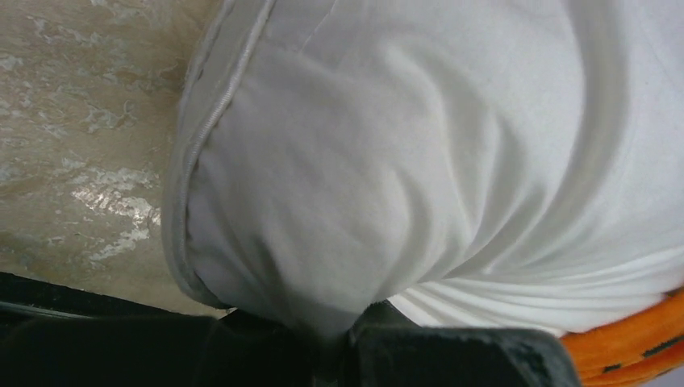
Seen from the camera, the white pillow at pixel (387, 161) lies at a depth of 8.4 centimeters.
As the crow flies, pixel (325, 26) to the white pillow at pixel (387, 161) is 3.8 centimeters.
The estimated depth of pixel (344, 106) from the camera is 8.4 centimeters.
Along the camera's viewing axis, pixel (179, 205) is 8.4 centimeters out.
